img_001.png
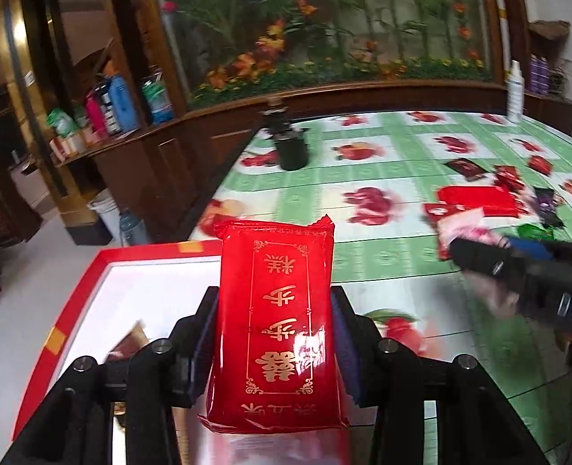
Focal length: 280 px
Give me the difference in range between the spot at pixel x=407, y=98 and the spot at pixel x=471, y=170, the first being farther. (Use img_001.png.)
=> ~81.7 cm.
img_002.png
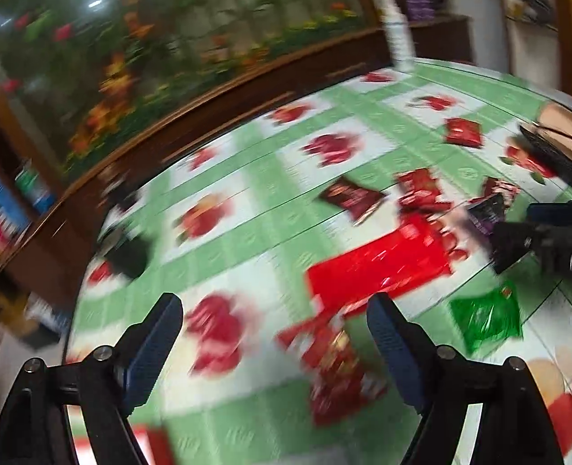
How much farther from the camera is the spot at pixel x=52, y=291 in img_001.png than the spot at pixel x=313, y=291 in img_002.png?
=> 125.4 cm.
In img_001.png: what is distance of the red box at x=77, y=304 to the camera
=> ~22.8 cm.
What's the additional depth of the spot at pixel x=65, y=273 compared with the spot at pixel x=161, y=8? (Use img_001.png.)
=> ~62.8 cm.
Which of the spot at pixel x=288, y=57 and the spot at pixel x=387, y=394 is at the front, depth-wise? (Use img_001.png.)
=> The spot at pixel x=387, y=394.
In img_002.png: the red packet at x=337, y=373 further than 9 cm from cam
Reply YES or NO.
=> YES.
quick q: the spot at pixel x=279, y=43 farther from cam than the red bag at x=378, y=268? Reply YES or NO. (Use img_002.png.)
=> YES.
